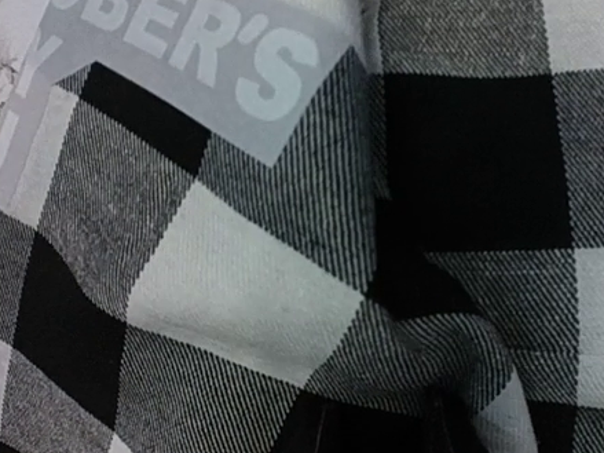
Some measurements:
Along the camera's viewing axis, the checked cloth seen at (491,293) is 10 centimeters out.
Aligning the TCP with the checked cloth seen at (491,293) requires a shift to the right.
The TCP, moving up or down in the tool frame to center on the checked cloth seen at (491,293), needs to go 2 centimeters up.
